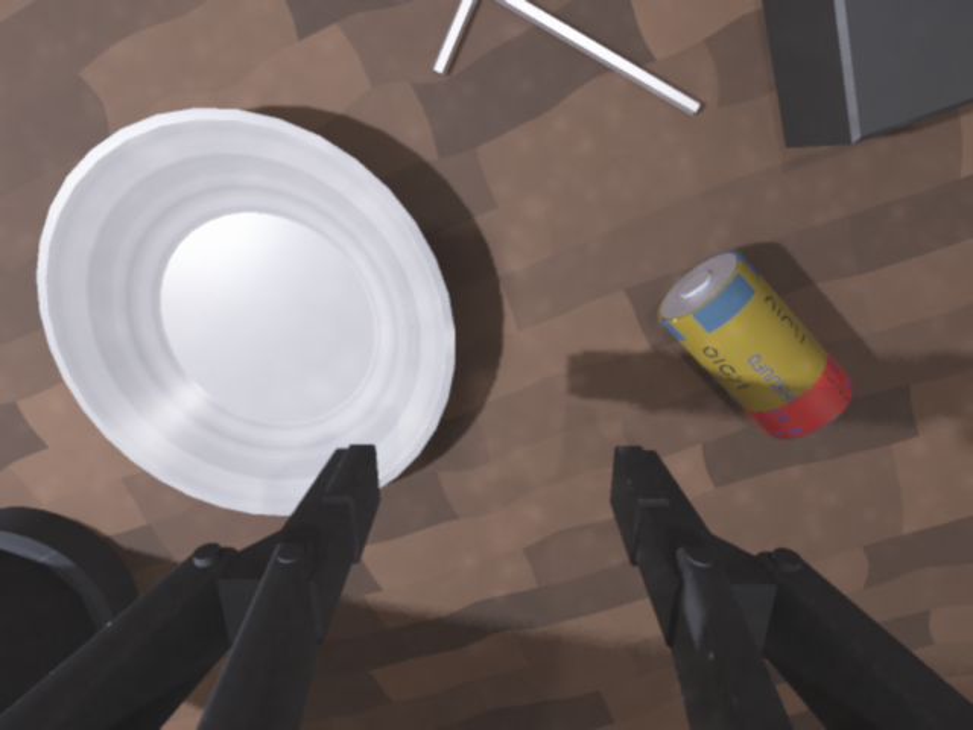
[request] How far is the battery beyond where the jaws currently end, along the gripper axis? In cm, please. Digits only.
[reply] 4.3
[request] Along the approach direction, how far must the gripper still advance to reach the hex key? In cm, please. Digits only.
[reply] 7.4
[request] Is the plate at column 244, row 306 on the left or right of the gripper as seen in the photo?
[reply] left
[request] How much lateral travel brings the tool tip in line with the battery? In cm, please. Digits only. Use signs: + is right.
[reply] 8.2
[request] Report the distance the plate lies ahead of the fingertips along the gripper's heading. In cm, please. Digits only.
[reply] 7.9
[request] What lateral correction lines the TCP up with the point at column 502, row 639? In cm, please. Digits only. Use signs: + is right.
[reply] 0.4
[request] how far forward along the gripper's axis is the block relative to the finger tips
In cm, please. Digits only.
[reply] 3.4
